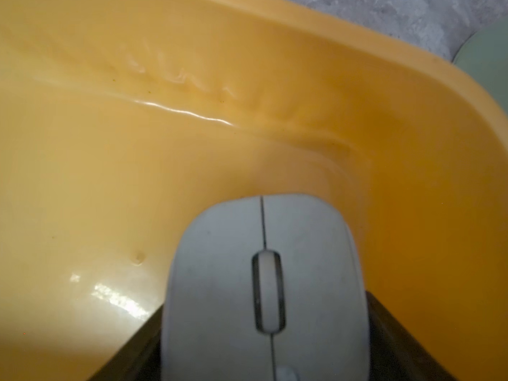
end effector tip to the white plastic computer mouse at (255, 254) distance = 0.036 meters.
